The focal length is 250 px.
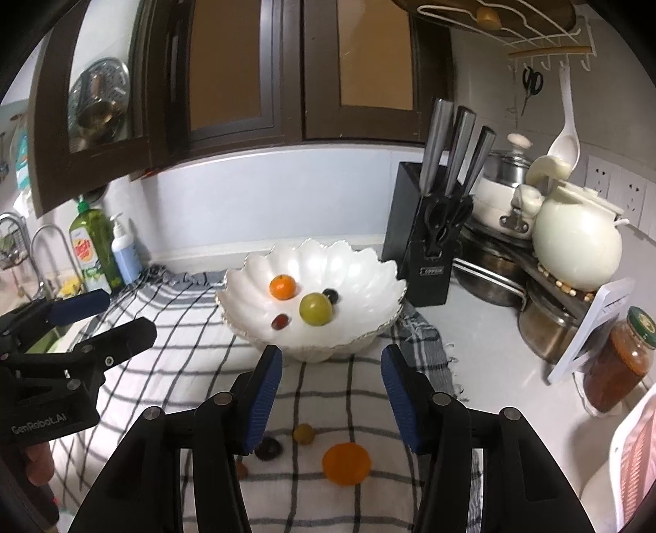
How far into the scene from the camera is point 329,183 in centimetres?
47.4

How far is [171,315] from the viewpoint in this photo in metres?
0.402

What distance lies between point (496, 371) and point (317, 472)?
0.876 feet

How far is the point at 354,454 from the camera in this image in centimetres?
18.4

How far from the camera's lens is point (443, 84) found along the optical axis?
0.411 m

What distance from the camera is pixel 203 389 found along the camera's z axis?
0.901 ft

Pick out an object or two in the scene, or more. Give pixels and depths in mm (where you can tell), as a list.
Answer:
- white kettle (573, 246)
- checked cloth (163, 311): 409 mm
- green fruit (315, 309): 354 mm
- red grape (280, 321): 363 mm
- sauce jar (619, 361)
- black knife block (426, 229): 343 mm

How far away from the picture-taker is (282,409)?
0.258 metres

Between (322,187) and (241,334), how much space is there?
0.328 meters

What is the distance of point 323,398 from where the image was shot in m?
0.272

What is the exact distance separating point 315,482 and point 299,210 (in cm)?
46.3

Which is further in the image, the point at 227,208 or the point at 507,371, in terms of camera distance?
the point at 227,208

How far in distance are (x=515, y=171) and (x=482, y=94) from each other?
23.6 centimetres

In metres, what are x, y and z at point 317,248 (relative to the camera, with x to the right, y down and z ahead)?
(-0.026, -0.064, 0.482)

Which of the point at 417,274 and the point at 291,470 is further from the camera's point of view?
the point at 417,274

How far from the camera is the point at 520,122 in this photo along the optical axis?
1.019 feet

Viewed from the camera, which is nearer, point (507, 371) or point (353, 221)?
point (507, 371)

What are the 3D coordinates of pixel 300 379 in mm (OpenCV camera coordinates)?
(-39, 121, 295)
